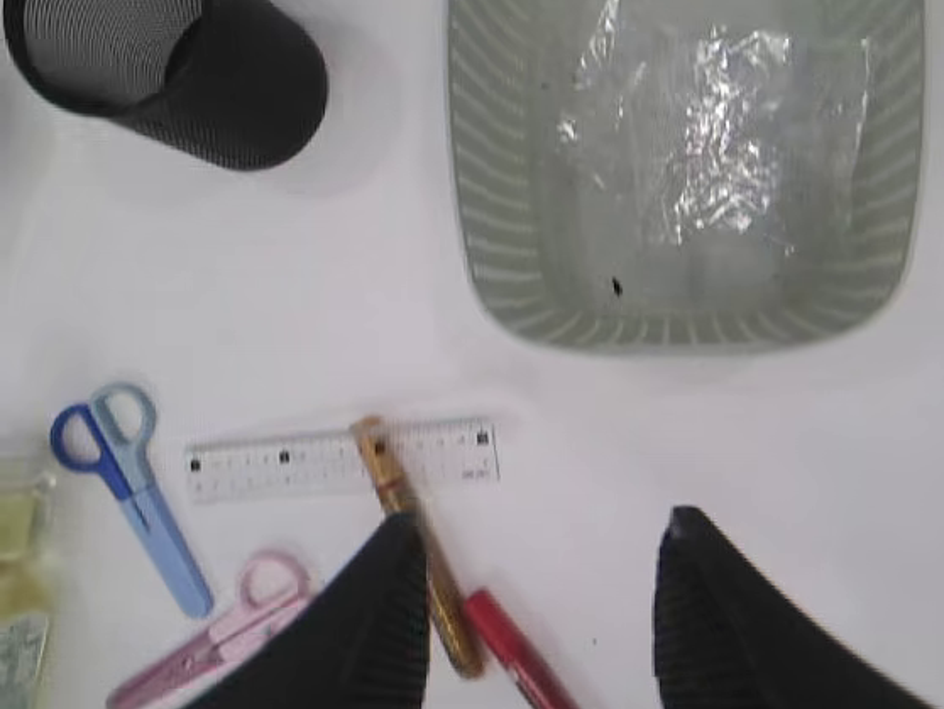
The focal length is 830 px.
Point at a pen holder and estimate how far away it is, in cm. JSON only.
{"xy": [197, 68], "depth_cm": 29.5}
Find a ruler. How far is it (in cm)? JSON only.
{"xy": [437, 450], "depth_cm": 36.5}
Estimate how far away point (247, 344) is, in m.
0.401
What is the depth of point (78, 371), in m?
0.418
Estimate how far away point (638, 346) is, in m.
0.297
